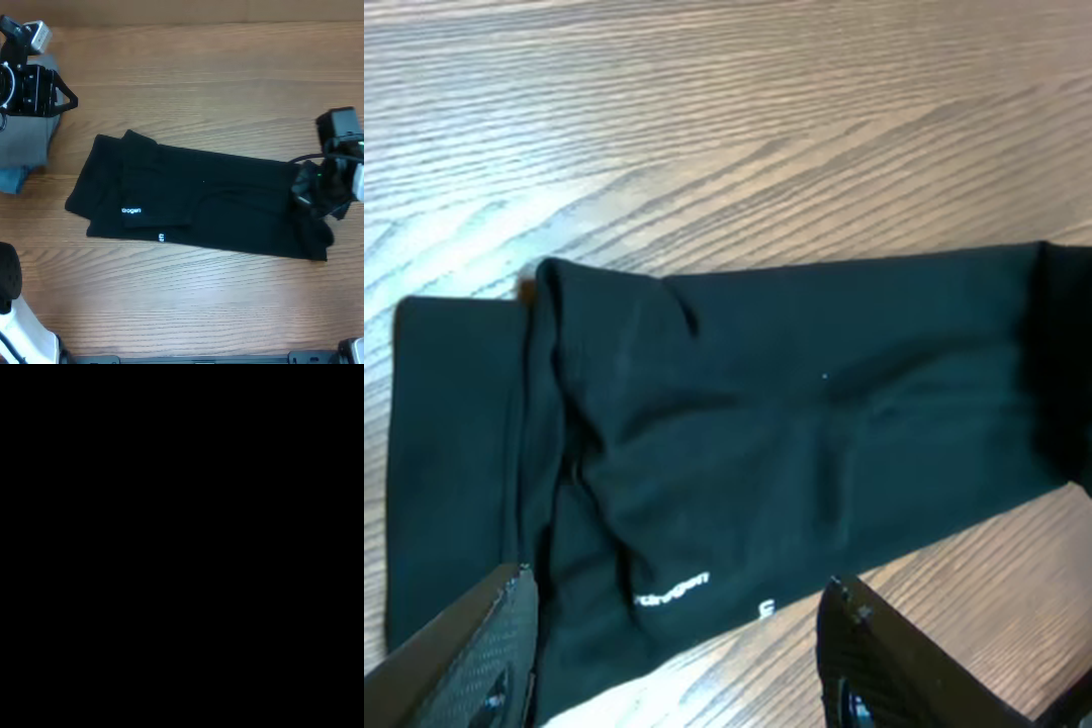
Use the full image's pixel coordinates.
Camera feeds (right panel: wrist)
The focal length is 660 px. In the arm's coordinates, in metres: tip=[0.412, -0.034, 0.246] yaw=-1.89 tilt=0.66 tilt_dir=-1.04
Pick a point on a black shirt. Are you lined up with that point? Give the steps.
Black shirt: at (781, 427)
Going straight down, the gripper lands at: (444, 442)
Offset right in the picture: about 0.186 m
Offset up in the picture: about 0.005 m
Picture right, in the arm's axes = (cos(yaw), sin(yaw)) = (cos(-1.89), sin(-1.89)) = (-0.314, -0.949)
Picture up, in the arm's axes = (-sin(yaw), cos(yaw)) = (0.949, -0.314)
Move = offset right * picture right + offset up * picture up = 0.186 * (-0.314, -0.949) + 0.005 * (0.949, -0.314) = (-0.054, -0.178) m
New position = tip + move = (0.412, -0.034) + (-0.054, -0.178) = (0.358, -0.212) m
Distance to move = sqrt((-0.054)^2 + (-0.178)^2) = 0.186 m
Lined up (within 0.02 m)? 0.186 >= 0.02, so no
